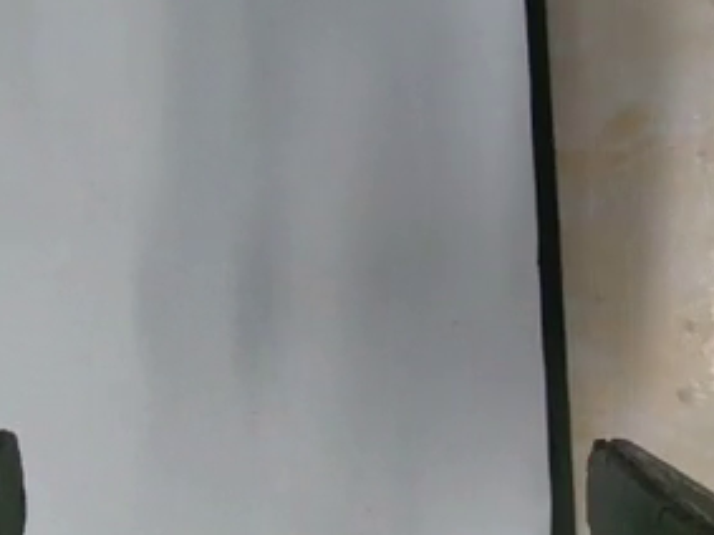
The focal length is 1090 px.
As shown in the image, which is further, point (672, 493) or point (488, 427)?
point (488, 427)

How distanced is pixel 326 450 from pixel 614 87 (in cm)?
7.9

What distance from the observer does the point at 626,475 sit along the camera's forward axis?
13.0cm

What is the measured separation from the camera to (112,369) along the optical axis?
195 mm

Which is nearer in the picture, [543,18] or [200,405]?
[543,18]

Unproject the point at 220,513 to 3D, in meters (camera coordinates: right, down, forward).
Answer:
(-0.025, 0.046, 0.201)

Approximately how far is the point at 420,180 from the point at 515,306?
0.026m

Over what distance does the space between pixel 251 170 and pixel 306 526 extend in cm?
6.7

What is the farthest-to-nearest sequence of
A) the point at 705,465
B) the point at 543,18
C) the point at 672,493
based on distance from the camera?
1. the point at 705,465
2. the point at 543,18
3. the point at 672,493

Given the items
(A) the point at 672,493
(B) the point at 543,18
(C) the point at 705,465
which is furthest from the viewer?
(C) the point at 705,465

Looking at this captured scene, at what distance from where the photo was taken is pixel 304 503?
0.651 ft

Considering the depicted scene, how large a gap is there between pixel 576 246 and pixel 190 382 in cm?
7.1

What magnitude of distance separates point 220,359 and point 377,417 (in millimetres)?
29

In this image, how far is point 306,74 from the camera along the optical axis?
173 mm

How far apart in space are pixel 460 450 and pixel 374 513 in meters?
0.020

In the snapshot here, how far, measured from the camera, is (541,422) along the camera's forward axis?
0.187 m

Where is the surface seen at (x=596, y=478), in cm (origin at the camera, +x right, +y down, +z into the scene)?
(3.2, 2.8, 14.4)

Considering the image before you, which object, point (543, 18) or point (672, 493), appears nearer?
point (672, 493)

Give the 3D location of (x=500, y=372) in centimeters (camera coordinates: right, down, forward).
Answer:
(2.4, 1.8, 18.5)

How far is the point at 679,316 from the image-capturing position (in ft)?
0.590

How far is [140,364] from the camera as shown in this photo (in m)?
0.194

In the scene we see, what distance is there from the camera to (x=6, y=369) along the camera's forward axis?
198mm

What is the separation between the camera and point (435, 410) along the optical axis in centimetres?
18.9
